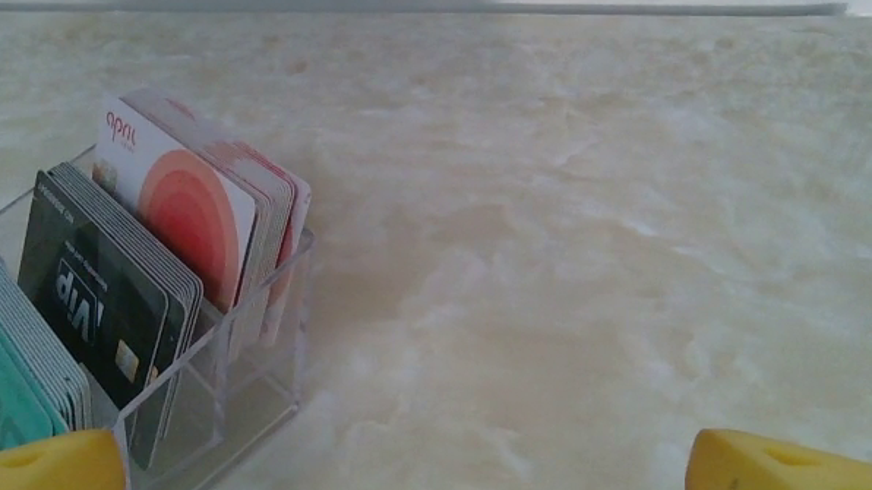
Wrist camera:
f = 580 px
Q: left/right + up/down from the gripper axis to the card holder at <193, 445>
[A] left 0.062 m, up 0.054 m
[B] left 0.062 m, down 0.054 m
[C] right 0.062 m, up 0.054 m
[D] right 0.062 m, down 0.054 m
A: [B]
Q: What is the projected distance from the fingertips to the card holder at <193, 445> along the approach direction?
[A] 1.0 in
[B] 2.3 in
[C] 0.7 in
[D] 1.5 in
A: [B]
